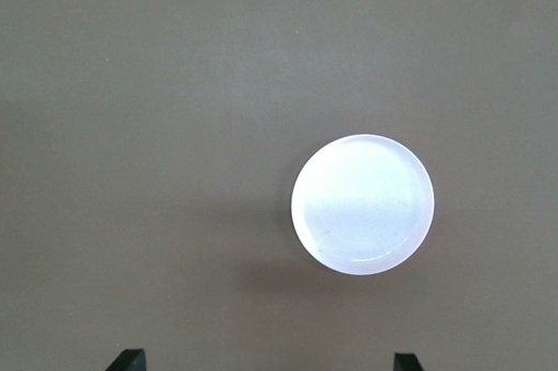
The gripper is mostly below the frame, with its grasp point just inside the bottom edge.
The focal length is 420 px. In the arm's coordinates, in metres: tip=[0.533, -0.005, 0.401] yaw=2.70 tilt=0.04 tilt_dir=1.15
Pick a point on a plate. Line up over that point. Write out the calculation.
Plate: pixel (362, 197)
Spot straight below the gripper: (289, 209)
Offset right in the picture ≈ 0.097 m
Offset up in the picture ≈ 0.013 m
Picture right, in the arm's axes = (cos(yaw), sin(yaw)) = (cos(2.70), sin(2.70)) = (-0.904, 0.427)
Picture up, in the arm's axes = (-sin(yaw), cos(yaw)) = (-0.427, -0.904)
Move = offset right × picture right + offset up × picture up = 0.097 × (-0.904, 0.427) + 0.013 × (-0.427, -0.904) = (-0.093, 0.030) m
Goal = tip + move = (0.533, -0.005) + (-0.093, 0.030) = (0.440, 0.025) m
Length of the move = √((-0.093)² + 0.030²) = 0.098 m
Lined up to begin with (within 0.02 m)? 0.098 ≥ 0.02, so no
